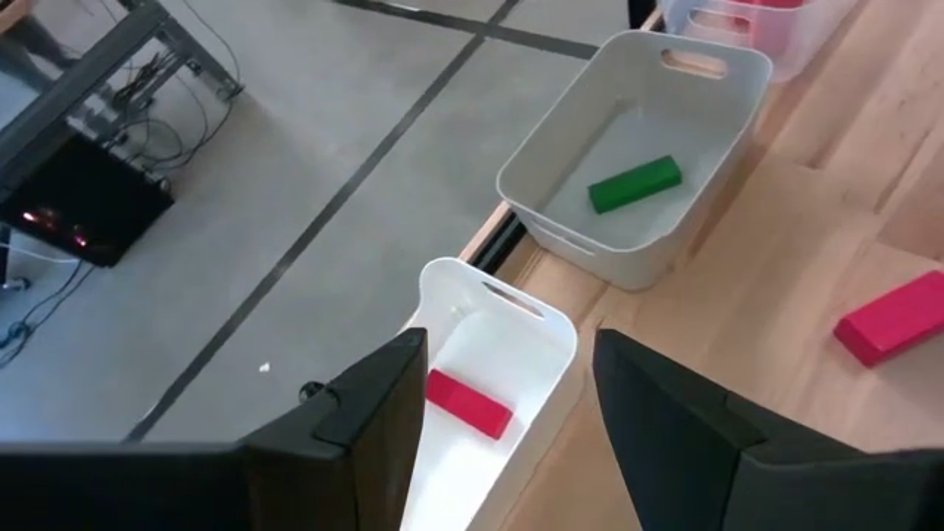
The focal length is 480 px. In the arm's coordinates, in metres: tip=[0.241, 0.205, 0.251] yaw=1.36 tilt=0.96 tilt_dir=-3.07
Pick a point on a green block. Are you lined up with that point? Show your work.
Green block: pixel (634, 183)
Where the gripper would land if lowered straight down: (640, 491)
Error right in the image ≈ 0.040 m
Error up in the image ≈ 0.241 m
Image right, in the arm's axes = (cos(yaw), sin(yaw)) = (cos(1.36), sin(1.36)) = (0.209, 0.978)
Image up, in the arm's axes = (-sin(yaw), cos(yaw)) = (-0.978, 0.209)
Move = error right × image right + error up × image up = 0.040 × (0.209, 0.978) + 0.241 × (-0.978, 0.209) = (-0.227, 0.089) m
Target = tip + move = (0.241, 0.205) + (-0.227, 0.089) = (0.014, 0.294) m
Distance to move = √((-0.227)² + 0.089²) = 0.244 m
Lined up (within 0.02 m)? 0.244 ≥ 0.02, so no
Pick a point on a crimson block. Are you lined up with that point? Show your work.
Crimson block: pixel (471, 404)
Where the gripper would land if lowered straight down: (640, 491)
Error right in the image ≈ -0.117 m
Error up in the image ≈ 0.068 m
Image right, in the arm's axes = (cos(yaw), sin(yaw)) = (cos(1.36), sin(1.36)) = (0.209, 0.978)
Image up, in the arm's axes = (-sin(yaw), cos(yaw)) = (-0.978, 0.209)
Move = error right × image right + error up × image up = -0.117 × (0.209, 0.978) + 0.068 × (-0.978, 0.209) = (-0.091, -0.100) m
Target = tip + move = (0.241, 0.205) + (-0.091, -0.100) = (0.150, 0.105) m
Distance to move = √((-0.091)² + (-0.100)²) = 0.135 m
Lined up (within 0.02 m)? 0.135 ≥ 0.02, so no
